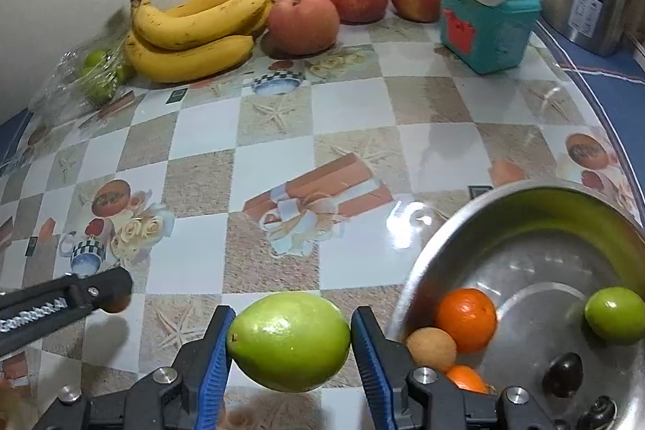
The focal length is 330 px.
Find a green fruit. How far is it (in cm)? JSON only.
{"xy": [290, 341], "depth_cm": 10.3}
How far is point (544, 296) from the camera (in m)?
0.16
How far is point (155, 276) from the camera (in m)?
0.24
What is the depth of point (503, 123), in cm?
21.8
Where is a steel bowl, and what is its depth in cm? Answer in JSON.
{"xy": [537, 246], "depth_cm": 17.4}
